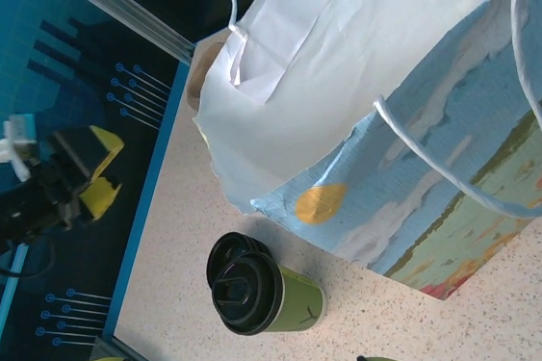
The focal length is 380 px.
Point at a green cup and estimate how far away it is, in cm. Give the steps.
Pixel: (260, 296)
Edge pixels: (269, 256), (269, 331)
Size in pixels = 331 - 256 = 75 px
Actual size ≈ 7.6 cm
Depth = focal length · actual size / size in pixels = 380 · 7.6 / 75 = 38.5 cm
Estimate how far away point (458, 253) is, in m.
0.30
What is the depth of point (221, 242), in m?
0.54
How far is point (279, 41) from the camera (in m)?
0.27
